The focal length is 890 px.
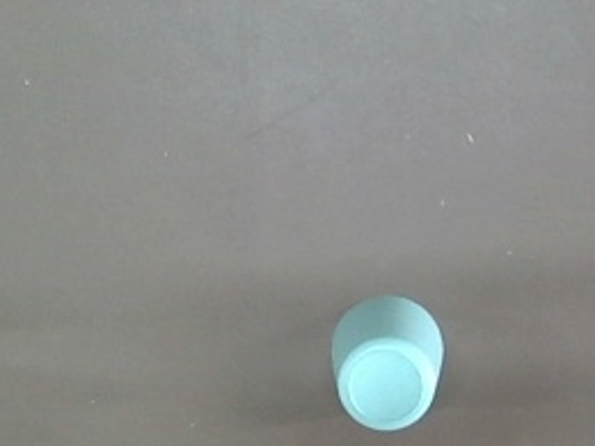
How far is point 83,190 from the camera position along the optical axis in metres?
0.601

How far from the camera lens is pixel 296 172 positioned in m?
0.584

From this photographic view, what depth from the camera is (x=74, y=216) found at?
60.3 centimetres

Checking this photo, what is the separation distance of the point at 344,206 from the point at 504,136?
0.374 ft

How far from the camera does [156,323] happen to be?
0.605 m

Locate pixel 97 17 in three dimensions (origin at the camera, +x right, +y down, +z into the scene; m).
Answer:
(-0.125, -0.130, 0.588)

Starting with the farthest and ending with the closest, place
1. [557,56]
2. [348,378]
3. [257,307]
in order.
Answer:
[257,307] → [557,56] → [348,378]

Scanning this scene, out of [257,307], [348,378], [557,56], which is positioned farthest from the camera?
[257,307]

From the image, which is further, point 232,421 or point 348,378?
point 232,421

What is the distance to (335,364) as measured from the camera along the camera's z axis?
21.79 inches

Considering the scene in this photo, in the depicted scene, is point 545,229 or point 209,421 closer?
point 545,229

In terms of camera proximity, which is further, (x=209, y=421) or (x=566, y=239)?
(x=209, y=421)

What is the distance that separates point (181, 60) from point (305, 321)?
0.614ft

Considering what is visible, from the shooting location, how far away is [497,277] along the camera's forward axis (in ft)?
1.894

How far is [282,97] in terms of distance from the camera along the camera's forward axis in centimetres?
58.0

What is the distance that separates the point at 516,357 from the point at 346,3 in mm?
258

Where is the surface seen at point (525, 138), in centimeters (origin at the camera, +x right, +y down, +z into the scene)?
(14.8, -5.5, 56.6)

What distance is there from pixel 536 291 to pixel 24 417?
357 millimetres

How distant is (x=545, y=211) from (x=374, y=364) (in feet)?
0.532

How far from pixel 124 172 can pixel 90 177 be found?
0.023 metres

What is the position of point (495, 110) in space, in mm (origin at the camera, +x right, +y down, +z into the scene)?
(128, -72, 566)

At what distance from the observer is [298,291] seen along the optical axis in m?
0.593

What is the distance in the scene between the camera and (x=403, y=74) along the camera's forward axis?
570 mm
